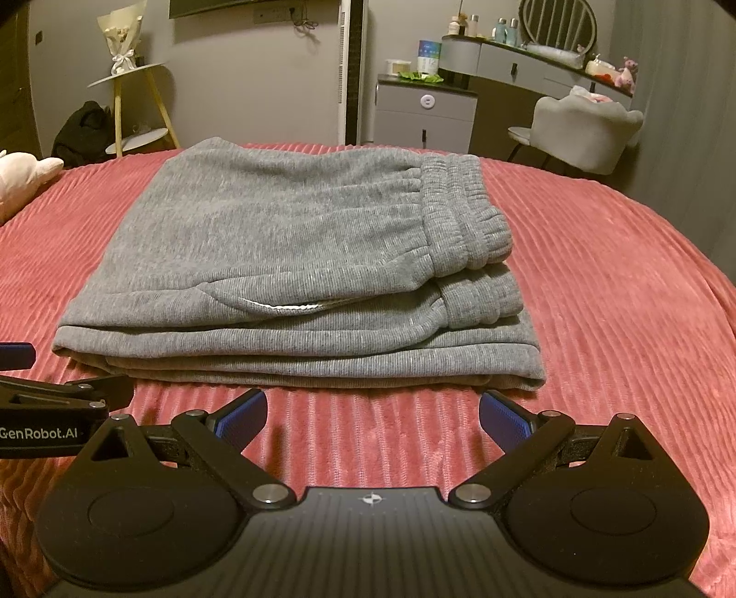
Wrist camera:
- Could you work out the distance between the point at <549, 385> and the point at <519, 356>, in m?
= 0.04
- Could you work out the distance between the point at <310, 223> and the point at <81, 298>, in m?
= 0.17
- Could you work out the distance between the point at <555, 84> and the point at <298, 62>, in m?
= 1.22
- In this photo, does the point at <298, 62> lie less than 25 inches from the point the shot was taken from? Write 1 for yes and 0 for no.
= 0
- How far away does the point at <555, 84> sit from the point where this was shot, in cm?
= 101
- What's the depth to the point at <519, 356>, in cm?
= 19
